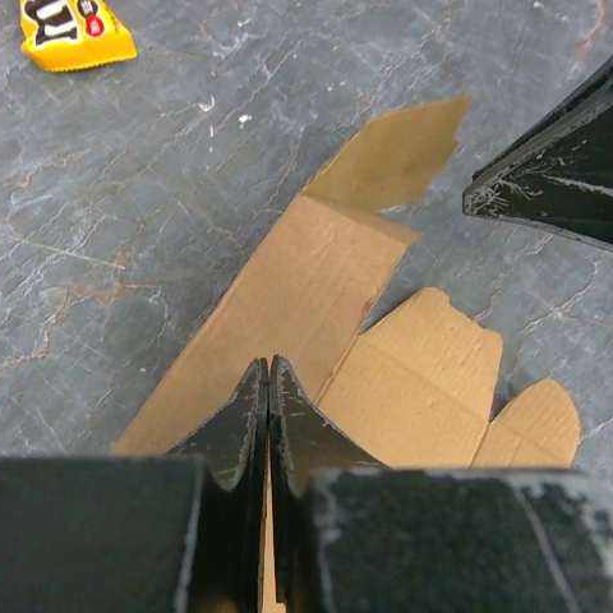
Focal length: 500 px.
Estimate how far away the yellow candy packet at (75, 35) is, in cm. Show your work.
Actual size: about 6.1 cm
Endpoints: (24, 35), (130, 35)
Size in pixels = 130 - 24 = 106 px
Distance = focal length * actual size / size in pixels = 500 * 6.1 / 106 = 28.8 cm
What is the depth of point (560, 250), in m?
0.33
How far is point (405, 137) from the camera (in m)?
0.24
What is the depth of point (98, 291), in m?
0.27
